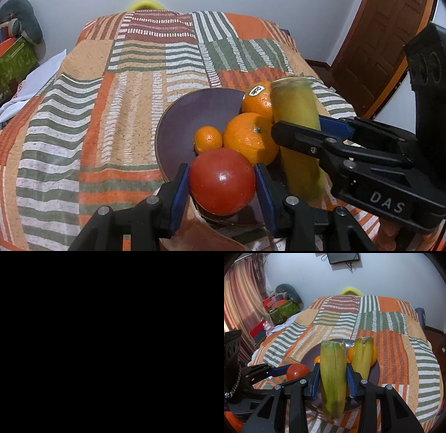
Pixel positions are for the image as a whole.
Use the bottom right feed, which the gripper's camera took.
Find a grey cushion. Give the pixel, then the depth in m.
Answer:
(289,292), 1.144 m

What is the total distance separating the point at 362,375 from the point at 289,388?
0.342 ft

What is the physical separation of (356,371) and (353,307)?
1.163 feet

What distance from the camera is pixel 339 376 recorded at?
9.7 cm

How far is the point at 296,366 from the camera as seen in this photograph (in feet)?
0.465

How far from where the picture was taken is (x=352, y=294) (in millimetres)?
1038

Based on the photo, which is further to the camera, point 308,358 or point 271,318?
point 271,318

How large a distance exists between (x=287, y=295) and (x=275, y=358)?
1419mm

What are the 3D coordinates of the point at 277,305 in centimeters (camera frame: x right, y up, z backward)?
(-90.5, 65.2, -107.8)

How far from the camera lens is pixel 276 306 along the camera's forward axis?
1.080 metres

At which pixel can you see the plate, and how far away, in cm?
(310, 358), 22.5 cm

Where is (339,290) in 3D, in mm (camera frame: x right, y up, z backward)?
(100, 798, -1068)

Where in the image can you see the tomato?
(296,372)

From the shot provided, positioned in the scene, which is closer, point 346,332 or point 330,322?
point 346,332

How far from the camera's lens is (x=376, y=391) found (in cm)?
6.3

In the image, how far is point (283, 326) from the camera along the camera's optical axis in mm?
660

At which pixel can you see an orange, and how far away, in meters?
[374, 354], 0.159 meters

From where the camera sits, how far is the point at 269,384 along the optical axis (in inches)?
7.70

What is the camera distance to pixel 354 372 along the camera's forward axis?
0.315 ft

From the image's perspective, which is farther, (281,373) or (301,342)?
(301,342)

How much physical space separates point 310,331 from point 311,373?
0.268 metres
